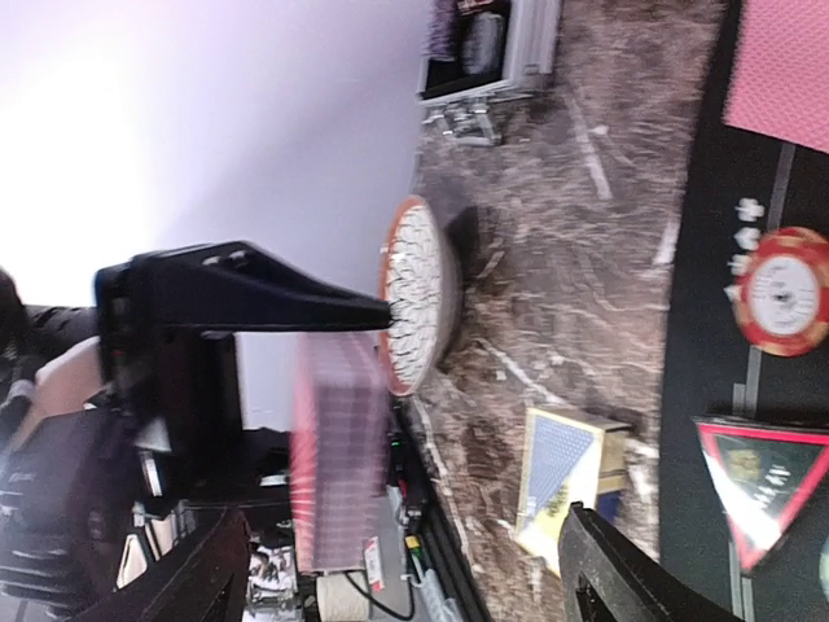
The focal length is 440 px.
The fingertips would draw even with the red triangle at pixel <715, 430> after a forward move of 41 millimetres.
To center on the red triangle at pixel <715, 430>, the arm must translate right.
